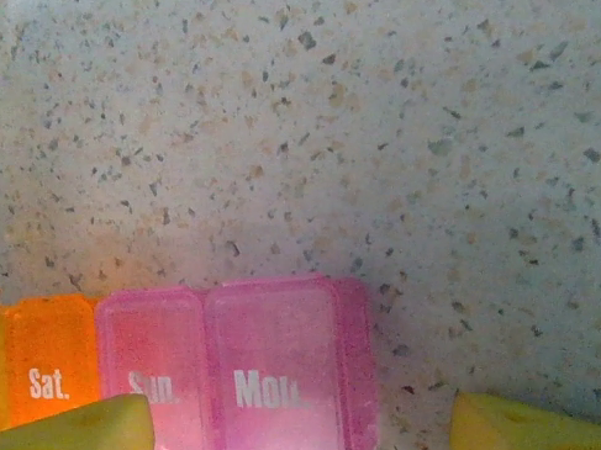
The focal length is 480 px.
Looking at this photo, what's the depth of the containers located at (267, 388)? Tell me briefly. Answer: 9.3 cm from the camera.
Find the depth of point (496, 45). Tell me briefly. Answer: I'd estimate 9.7 cm.
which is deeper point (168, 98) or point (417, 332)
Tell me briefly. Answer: Point (168, 98) is further away.
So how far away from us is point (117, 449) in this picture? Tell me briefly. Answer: About 7.5 cm from the camera.
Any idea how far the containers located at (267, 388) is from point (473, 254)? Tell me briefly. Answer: My estimate is 4.9 cm.
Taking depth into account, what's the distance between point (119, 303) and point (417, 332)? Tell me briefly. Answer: Straight line: 6.4 cm.
